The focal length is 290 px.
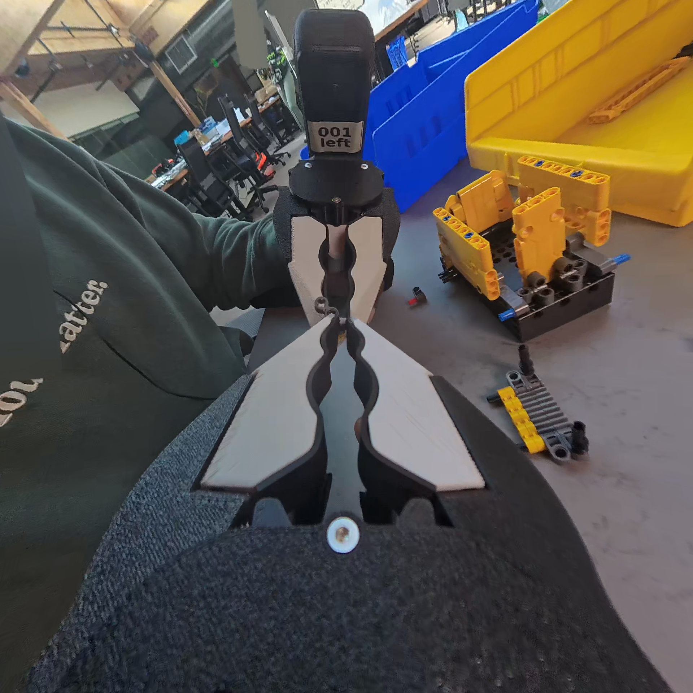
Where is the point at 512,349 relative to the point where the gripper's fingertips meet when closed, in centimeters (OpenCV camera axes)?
(11.2, 1.6, 4.4)

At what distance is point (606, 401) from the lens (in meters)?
0.15

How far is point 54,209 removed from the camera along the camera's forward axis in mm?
241

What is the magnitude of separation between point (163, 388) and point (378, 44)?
113.71 inches

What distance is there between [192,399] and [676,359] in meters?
0.33

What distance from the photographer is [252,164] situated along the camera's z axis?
358.3cm

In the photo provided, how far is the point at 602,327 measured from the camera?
0.580 feet

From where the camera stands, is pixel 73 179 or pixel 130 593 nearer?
pixel 130 593

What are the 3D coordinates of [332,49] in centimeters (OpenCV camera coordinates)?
(-0.7, -15.8, 15.5)

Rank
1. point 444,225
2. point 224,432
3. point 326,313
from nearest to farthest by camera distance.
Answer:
point 224,432
point 326,313
point 444,225

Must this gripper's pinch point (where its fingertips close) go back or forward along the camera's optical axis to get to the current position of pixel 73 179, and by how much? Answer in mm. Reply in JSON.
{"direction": "forward", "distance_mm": 116}

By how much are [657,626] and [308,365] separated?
0.16m

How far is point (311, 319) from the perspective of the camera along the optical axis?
0.609ft

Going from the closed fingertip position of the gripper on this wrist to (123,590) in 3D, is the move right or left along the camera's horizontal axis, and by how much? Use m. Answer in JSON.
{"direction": "left", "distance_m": 0.037}

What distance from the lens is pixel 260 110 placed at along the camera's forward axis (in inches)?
188.36

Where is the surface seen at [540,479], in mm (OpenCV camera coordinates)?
(43, 30, 65)

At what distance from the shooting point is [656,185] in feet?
0.56

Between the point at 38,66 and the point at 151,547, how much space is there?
7.29 meters

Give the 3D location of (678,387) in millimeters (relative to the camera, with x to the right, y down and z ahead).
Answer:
(162, 20, 142)

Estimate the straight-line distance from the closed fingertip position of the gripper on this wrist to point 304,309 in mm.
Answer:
46

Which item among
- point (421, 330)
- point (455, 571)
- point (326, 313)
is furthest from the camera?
point (421, 330)

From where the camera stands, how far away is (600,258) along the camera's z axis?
0.17 meters

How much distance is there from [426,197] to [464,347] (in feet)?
0.87

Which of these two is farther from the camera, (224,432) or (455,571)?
(224,432)

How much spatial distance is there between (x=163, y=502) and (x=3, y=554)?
18.3 cm

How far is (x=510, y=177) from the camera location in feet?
0.89

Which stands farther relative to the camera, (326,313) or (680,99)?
(680,99)
